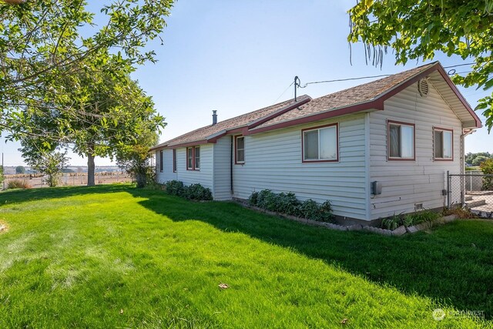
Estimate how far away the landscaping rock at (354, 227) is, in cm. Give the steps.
Opposite edges: (347, 227), (362, 227)
Real size ≈ 37.0 cm
Apparent size = 362 - 347 = 15 px
Focal length ≈ 260 px
Distance = focal length * real size / apparent size = 260 * 37.0 / 15 = 641.3 cm
